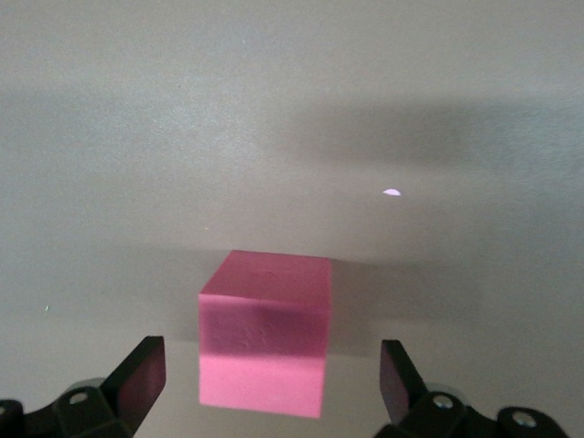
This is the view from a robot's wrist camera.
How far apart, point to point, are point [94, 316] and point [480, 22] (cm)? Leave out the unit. 28.5
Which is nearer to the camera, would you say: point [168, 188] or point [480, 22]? point [480, 22]
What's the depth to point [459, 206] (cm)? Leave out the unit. 20.1
